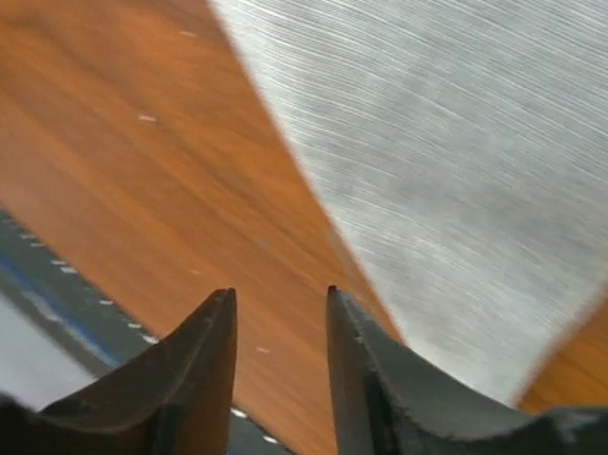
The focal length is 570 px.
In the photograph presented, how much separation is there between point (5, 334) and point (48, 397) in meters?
0.078

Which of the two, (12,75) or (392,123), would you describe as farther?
(12,75)

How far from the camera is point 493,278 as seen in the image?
168 millimetres

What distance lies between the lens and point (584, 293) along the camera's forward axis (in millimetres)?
155

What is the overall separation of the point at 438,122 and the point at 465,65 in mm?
17

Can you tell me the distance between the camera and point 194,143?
211mm

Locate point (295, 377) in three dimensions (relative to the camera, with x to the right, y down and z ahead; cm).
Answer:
(-0.4, 7.1, 26.9)

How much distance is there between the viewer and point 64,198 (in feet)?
0.961

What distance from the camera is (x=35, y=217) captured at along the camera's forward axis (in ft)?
1.069

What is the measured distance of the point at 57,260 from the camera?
34.2 centimetres

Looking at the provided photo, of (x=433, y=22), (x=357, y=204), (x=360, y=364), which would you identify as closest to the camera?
(x=360, y=364)

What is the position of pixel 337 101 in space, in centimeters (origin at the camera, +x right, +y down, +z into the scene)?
(0.9, -3.6, 16.3)

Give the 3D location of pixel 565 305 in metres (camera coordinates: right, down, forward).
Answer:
(0.073, 0.022, 0.160)

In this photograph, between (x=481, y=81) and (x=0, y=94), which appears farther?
(x=0, y=94)

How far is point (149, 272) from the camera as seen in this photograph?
0.942 ft

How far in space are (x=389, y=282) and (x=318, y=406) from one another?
111mm

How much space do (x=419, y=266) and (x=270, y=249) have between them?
0.066 metres

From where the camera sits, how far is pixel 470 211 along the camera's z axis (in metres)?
0.161

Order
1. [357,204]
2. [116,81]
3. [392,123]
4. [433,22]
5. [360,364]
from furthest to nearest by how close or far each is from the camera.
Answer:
[116,81], [357,204], [392,123], [433,22], [360,364]

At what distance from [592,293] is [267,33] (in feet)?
0.375

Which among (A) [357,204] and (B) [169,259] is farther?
(B) [169,259]

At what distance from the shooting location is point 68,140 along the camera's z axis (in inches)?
10.15

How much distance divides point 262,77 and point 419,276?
0.260 ft
